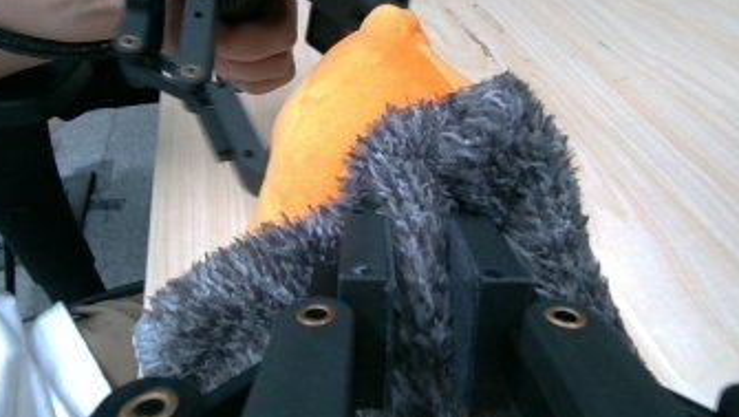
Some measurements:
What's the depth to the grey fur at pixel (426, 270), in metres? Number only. 0.090
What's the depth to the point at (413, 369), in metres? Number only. 0.088
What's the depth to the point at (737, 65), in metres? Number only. 0.327
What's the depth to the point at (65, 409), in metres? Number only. 0.286
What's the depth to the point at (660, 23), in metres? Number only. 0.374
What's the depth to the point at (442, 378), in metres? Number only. 0.087
